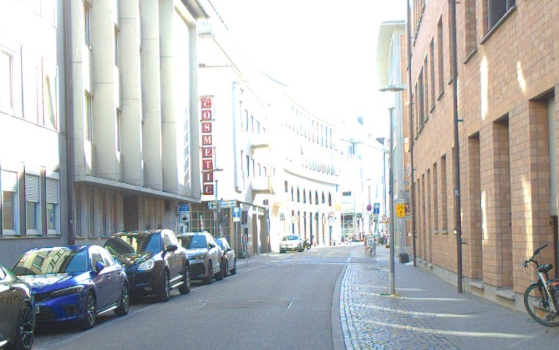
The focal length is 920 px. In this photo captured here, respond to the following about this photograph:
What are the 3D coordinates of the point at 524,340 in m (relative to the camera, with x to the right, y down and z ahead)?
(3.24, 2.07, 12.01)

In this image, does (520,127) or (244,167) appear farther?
(244,167)

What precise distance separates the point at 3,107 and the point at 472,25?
427 inches

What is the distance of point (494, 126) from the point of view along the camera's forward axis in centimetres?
1832

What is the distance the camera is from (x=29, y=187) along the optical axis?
22499 mm

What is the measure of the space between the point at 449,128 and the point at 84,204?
11.0 meters

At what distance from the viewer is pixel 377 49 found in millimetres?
65187

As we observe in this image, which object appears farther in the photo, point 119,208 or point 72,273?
point 119,208

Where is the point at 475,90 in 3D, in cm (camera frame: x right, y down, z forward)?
(436, -178, 2046)

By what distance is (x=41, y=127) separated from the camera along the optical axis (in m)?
23.5

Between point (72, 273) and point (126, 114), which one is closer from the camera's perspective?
point (72, 273)

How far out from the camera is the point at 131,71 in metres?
33.5

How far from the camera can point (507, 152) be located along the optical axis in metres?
18.3

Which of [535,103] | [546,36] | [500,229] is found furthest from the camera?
[500,229]

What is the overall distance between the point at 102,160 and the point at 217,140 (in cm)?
2890

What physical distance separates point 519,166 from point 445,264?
11274 millimetres

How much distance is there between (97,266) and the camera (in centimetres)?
1685

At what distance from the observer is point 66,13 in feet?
85.6

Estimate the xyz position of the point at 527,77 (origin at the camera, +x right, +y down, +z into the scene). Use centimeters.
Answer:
(419, -157, 1560)

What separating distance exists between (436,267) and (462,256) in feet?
29.2

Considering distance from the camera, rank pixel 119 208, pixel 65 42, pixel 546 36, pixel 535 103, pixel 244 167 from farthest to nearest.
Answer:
1. pixel 244 167
2. pixel 119 208
3. pixel 65 42
4. pixel 535 103
5. pixel 546 36

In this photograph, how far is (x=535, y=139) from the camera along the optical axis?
1538cm

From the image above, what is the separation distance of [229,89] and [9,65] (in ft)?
121
